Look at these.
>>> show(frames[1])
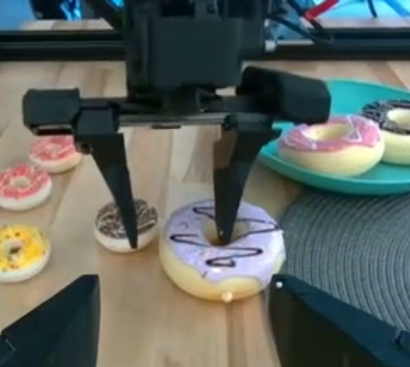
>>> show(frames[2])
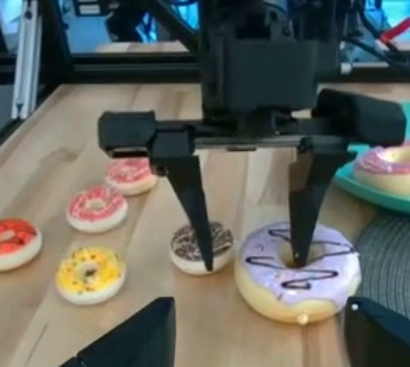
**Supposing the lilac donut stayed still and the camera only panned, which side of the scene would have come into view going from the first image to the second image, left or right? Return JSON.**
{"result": "left"}

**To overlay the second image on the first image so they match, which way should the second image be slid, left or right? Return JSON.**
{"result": "left"}

